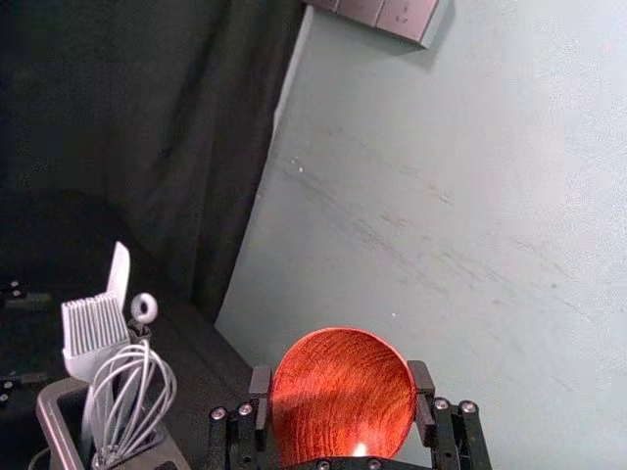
the point at [458, 298] camera range: 64 cm
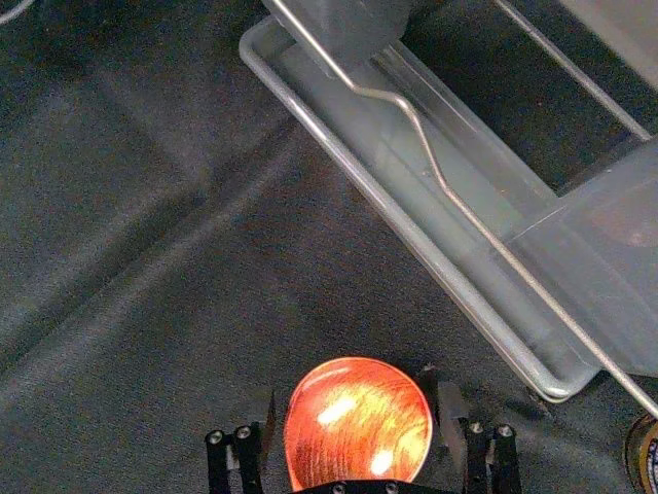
the point at [265, 233] camera range: 21 cm
